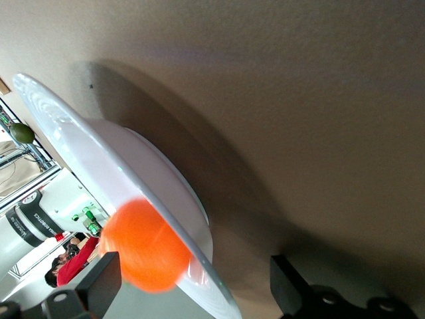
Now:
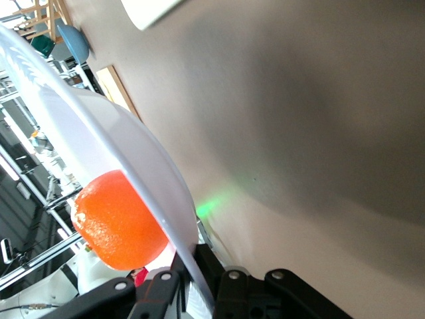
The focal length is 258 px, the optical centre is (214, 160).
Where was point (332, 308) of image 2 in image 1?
on the gripper
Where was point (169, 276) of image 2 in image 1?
on the gripper
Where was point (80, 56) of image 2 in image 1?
out of view
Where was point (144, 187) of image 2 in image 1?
moved
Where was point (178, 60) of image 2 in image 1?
out of view
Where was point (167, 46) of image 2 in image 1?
out of view
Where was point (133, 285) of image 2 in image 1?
on the gripper
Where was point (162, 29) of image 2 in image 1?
out of view
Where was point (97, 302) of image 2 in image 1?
on the gripper
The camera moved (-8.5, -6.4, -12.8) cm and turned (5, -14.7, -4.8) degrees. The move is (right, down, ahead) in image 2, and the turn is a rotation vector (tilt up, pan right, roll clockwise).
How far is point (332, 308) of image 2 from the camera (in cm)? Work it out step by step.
Match in image 1: it moves with the camera, so can't triangulate
Estimated depth ≈ 9.4 cm
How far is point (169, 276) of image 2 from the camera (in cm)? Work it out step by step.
Match in image 1: it moves with the camera, so can't triangulate
Estimated depth ≈ 11.6 cm
